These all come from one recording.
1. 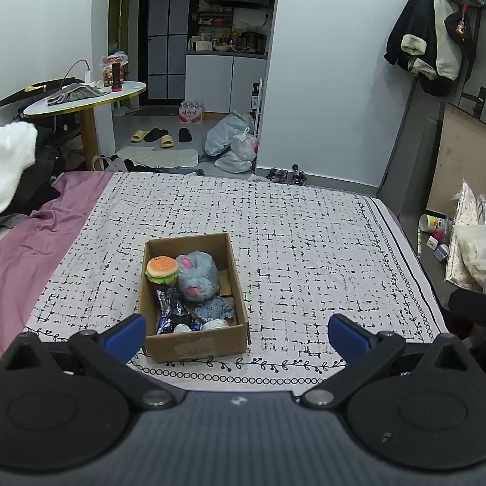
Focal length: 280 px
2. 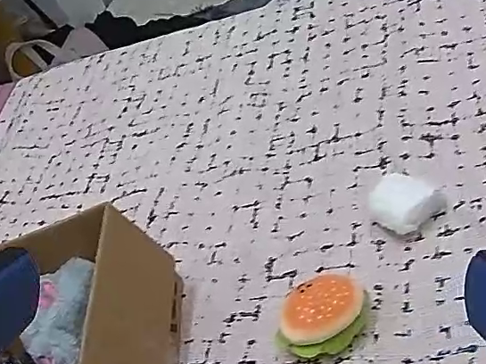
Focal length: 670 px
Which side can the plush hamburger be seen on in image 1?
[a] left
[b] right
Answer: a
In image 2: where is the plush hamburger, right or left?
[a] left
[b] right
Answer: b
